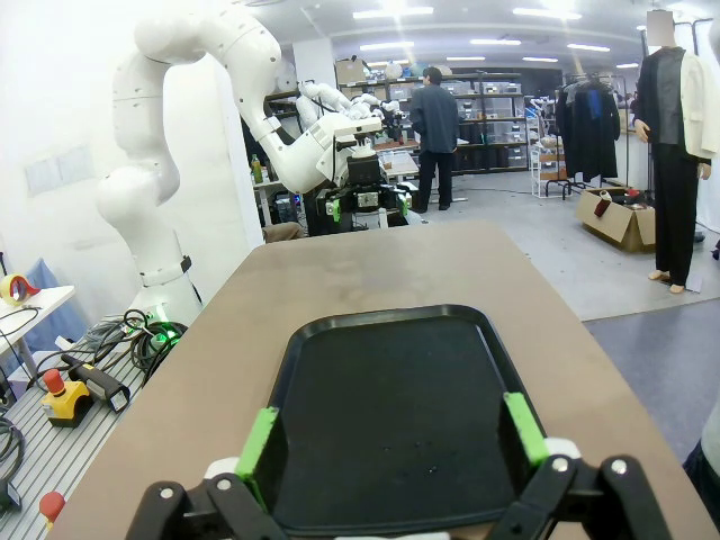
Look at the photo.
Question: What distance separates the point at 510,322 from the camera? Use a full sentence.
Answer: The range from the camera to the point at 510,322 is 49 cm.

Question: If you measured from the camera, would the point at 487,459 or the point at 461,79 be closer? Use a full sentence.
Answer: Of the point at 487,459 and the point at 461,79, the lower depth value goes to the point at 487,459.

Question: Distance of the point at 55,74 from the lens? Use a full sentence.
Answer: Seen from the camera, the point at 55,74 lies at a depth of 164 cm.

